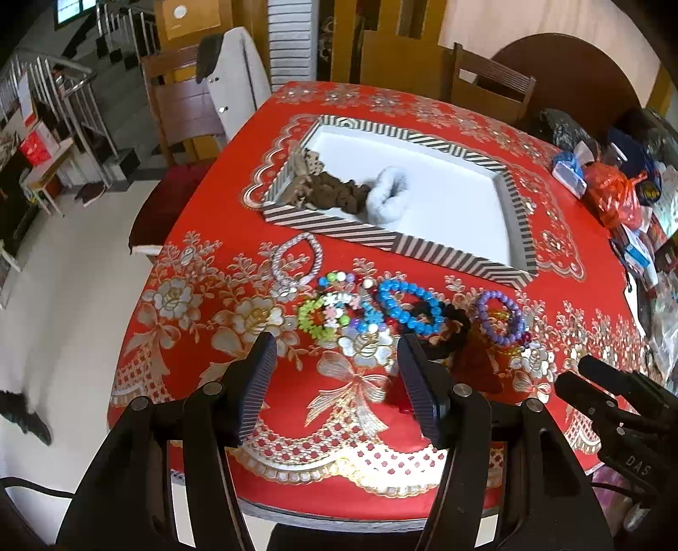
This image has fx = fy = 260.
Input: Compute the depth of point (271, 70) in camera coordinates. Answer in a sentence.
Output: It's 34.5 in away.
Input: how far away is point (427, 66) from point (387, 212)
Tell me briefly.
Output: approx 37.3 in
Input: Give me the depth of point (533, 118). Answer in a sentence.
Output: Point (533, 118) sits about 26.8 in away.
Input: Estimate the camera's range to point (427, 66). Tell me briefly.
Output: Close to 28.8 in.
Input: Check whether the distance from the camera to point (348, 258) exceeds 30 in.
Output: No.
